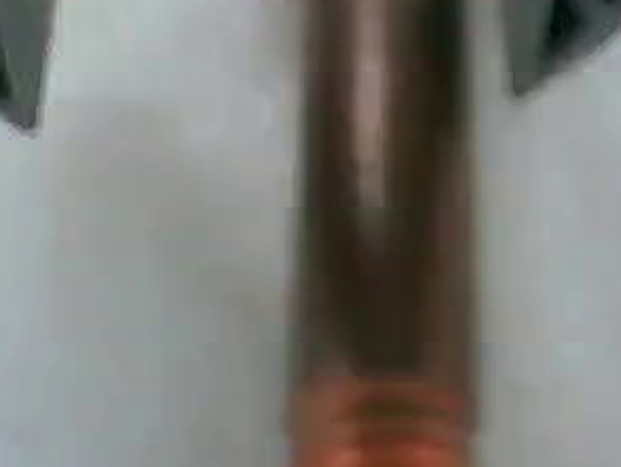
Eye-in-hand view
What's the depth to point 581,296 (millimetres)? Roughly is fine. Say it as you would aloud.
One hundred thirty-nine millimetres
What's the camera's distance to point 220,343 (millimetres)? Roughly is fine. Say it as you would aloud.
One hundred forty-one millimetres
please estimate depth for point 212,64
I need it in millimetres. Roughly is fine. Say it as you would aloud.
One hundred fifteen millimetres
How far is point 102,394 from me, looking through this camera (millimetres)? Roughly is fine. Say it as you would aloud.
One hundred forty-seven millimetres
How much distance lies between point 47,140 and point 554,212, point to point (millimetres)? Roughly is fine. Say it as you would aloud.
Sixty-six millimetres
I want to know how far point 47,140 is from the camera. I need it in millimetres. Roughly is fine. Say it as you would aloud.
One hundred nineteen millimetres
Work out how far point 581,296 is from point 212,64. I need it in millimetres. Roughly is fine. Say it as you would aloud.
Sixty-one millimetres
camera to point 607,353 distance pls
I need it in millimetres. Roughly is fine. Say it as you would aloud.
One hundred forty-six millimetres
